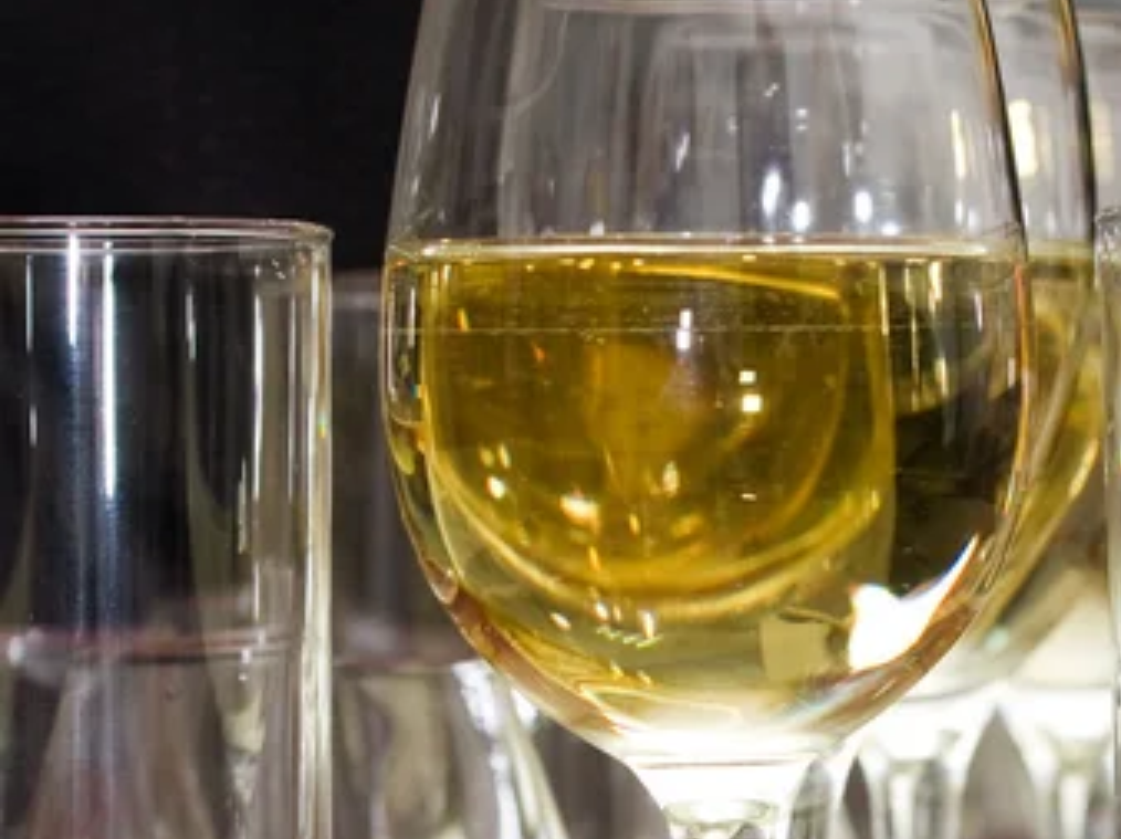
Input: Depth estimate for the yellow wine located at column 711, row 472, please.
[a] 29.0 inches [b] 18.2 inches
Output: a
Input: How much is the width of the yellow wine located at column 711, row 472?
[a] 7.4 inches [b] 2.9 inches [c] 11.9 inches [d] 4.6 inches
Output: b
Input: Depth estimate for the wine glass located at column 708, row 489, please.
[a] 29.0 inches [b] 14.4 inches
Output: a
